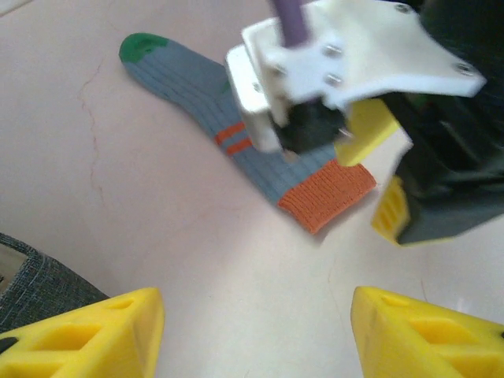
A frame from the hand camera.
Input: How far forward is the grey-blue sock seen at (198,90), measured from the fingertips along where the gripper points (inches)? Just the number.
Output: 10.5
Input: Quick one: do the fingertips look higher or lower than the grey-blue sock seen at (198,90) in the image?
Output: lower
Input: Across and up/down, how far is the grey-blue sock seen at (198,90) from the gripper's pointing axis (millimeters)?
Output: left: 61, then up: 25
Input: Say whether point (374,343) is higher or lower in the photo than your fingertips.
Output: lower
